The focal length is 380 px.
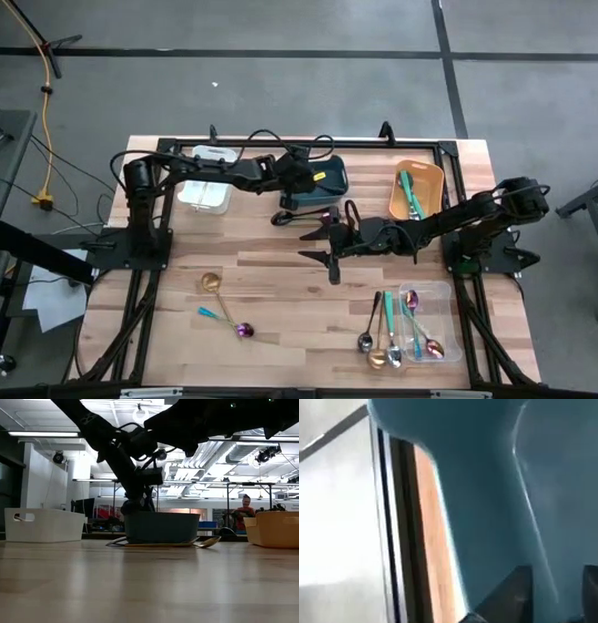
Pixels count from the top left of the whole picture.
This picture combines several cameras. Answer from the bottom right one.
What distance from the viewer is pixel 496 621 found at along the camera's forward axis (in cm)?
7.0

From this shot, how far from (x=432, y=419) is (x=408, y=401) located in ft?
0.042

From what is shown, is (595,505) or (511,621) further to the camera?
(595,505)

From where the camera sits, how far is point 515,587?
0.086 metres

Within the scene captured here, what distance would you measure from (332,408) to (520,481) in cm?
228.0

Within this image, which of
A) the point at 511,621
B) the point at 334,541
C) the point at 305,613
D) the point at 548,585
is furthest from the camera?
the point at 305,613

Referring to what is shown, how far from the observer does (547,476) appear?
18.5 centimetres

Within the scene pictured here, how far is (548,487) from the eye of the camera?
184mm

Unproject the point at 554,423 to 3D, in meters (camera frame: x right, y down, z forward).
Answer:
(0.052, -0.044, 0.182)

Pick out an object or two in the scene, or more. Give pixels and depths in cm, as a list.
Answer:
- teal bin [455, 479]: 17.5 cm

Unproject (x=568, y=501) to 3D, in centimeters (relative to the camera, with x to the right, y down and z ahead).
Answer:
(5.7, -0.5, 17.6)

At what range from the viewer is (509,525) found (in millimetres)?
185

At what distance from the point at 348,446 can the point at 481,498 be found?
6.775ft

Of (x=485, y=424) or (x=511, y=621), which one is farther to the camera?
(x=485, y=424)

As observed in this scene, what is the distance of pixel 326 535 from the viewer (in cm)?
231.1

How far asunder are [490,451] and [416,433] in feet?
0.129

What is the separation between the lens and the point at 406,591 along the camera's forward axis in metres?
0.248

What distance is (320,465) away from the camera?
7.835 feet
